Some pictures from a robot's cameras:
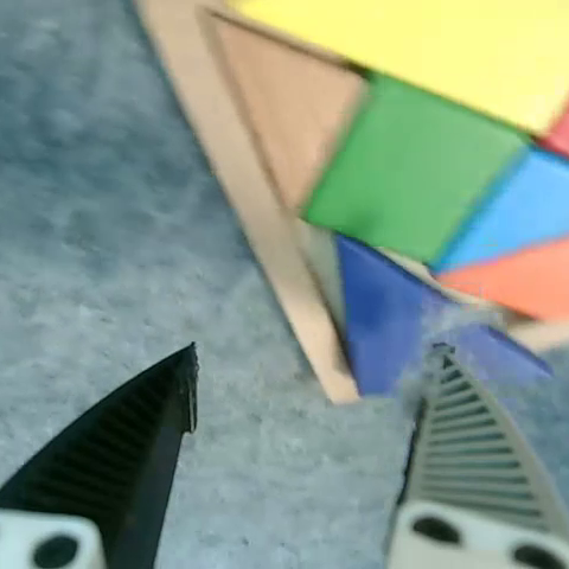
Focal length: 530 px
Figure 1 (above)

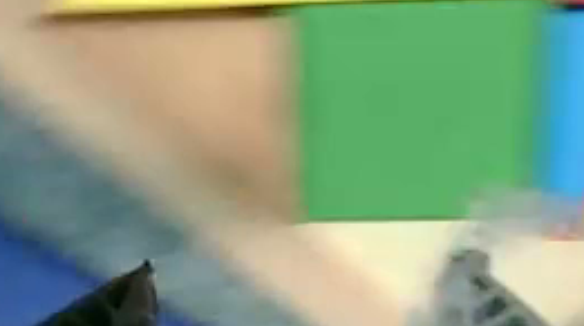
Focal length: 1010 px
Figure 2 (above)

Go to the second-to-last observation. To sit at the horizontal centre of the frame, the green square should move left.
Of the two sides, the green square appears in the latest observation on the right.
